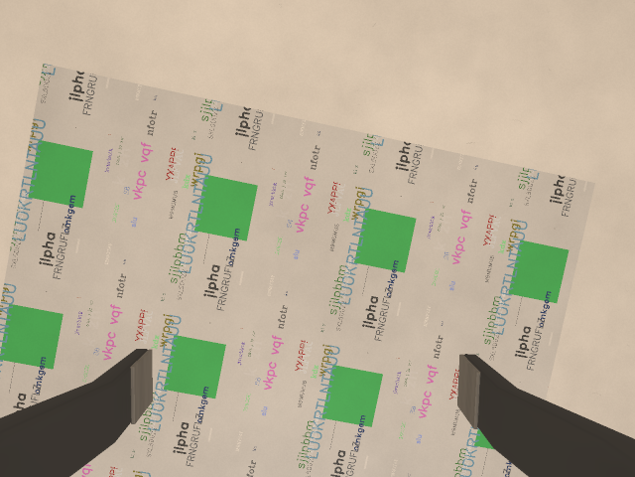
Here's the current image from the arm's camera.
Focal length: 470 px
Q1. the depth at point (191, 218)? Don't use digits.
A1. twenty-five centimetres

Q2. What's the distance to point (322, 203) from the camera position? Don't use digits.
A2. twenty-five centimetres

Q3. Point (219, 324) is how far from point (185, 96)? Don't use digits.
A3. twelve centimetres

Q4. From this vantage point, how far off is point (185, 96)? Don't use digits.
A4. twenty-four centimetres

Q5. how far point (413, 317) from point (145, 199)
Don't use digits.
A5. sixteen centimetres

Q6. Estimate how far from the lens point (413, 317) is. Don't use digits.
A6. twenty-six centimetres

